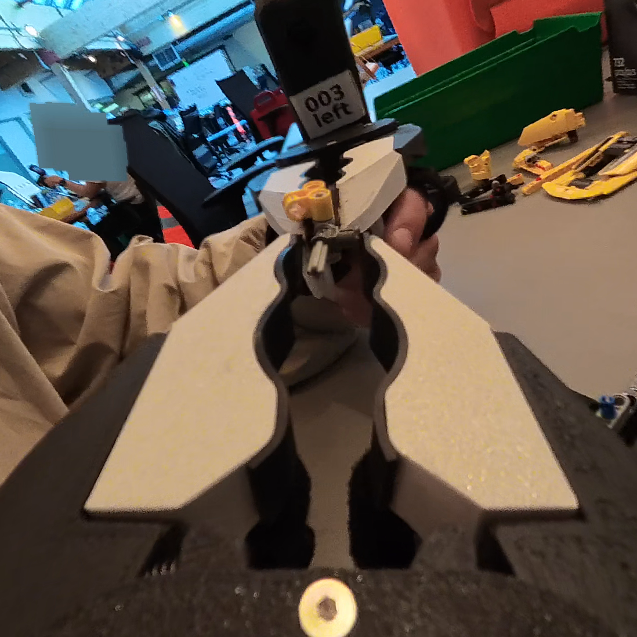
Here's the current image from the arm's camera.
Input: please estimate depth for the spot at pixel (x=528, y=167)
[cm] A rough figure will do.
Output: approximately 50 cm
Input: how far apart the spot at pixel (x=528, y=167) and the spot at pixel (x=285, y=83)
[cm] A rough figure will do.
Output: approximately 34 cm
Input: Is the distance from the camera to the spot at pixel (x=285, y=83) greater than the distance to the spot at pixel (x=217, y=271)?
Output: nope
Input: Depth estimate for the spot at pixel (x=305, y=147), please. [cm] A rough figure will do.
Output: approximately 27 cm
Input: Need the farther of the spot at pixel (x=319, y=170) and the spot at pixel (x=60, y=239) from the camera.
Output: the spot at pixel (x=60, y=239)
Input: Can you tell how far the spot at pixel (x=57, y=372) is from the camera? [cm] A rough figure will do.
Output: approximately 40 cm
